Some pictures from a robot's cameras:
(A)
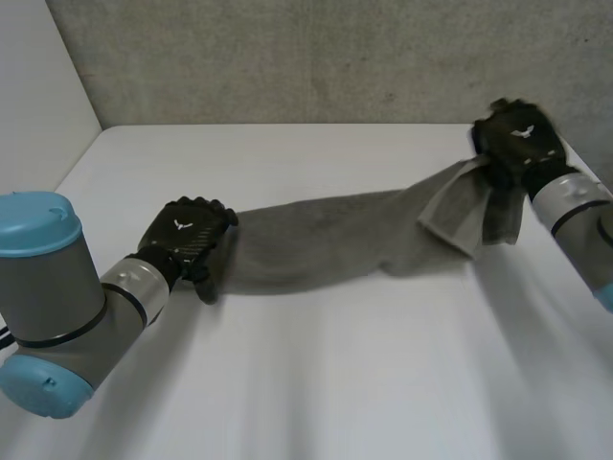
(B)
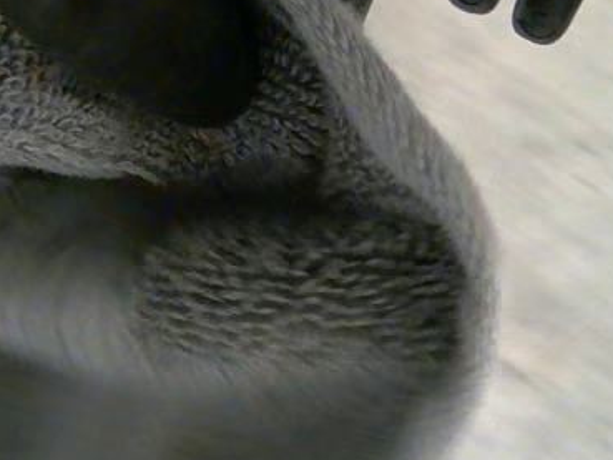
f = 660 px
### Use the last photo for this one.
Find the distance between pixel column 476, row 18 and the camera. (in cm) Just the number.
54.7

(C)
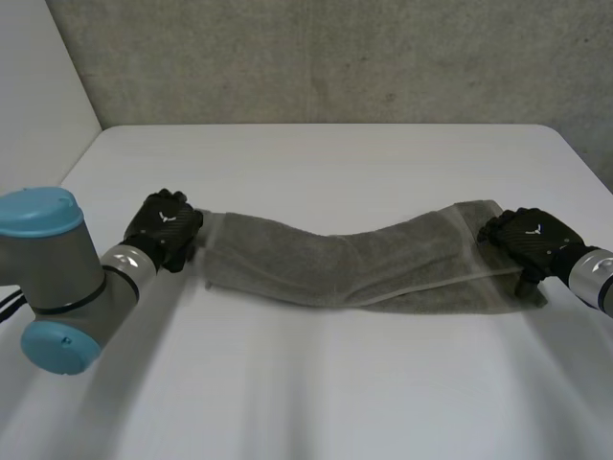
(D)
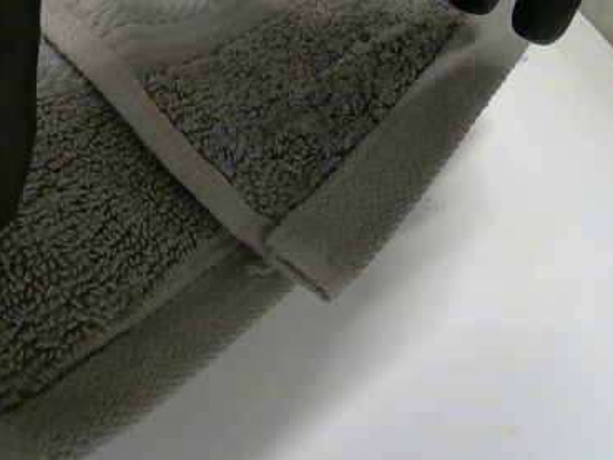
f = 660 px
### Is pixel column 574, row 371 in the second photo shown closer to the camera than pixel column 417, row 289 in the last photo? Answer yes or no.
no

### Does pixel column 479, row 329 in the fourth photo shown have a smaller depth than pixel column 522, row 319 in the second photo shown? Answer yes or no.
yes

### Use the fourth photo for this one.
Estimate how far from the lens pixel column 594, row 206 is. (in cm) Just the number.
40.3

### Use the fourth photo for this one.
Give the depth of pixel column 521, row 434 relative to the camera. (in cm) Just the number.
30.8

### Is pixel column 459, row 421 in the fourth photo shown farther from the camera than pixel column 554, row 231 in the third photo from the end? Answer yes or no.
no

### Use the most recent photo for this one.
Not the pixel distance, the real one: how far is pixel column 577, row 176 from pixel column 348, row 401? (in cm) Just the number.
22.3

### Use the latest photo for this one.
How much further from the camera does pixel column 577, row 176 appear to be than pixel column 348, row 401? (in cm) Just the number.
12.9

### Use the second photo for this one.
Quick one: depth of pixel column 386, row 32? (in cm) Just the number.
56.9

